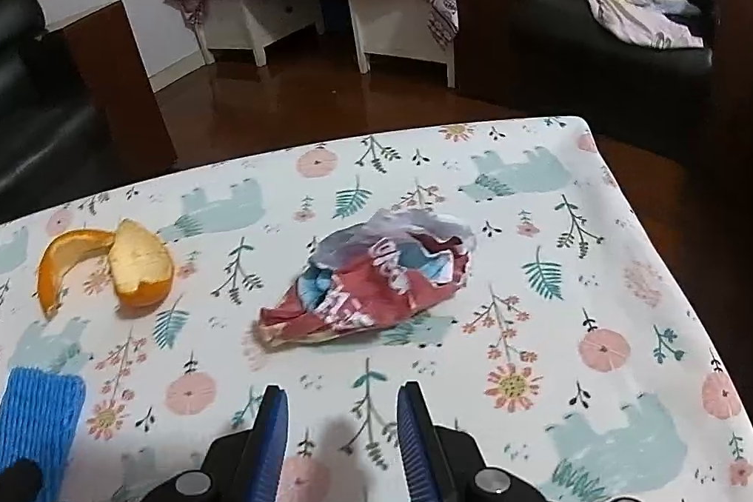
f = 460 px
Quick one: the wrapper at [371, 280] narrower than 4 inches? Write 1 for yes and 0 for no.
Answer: 1
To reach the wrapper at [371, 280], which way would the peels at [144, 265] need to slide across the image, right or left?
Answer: Right.
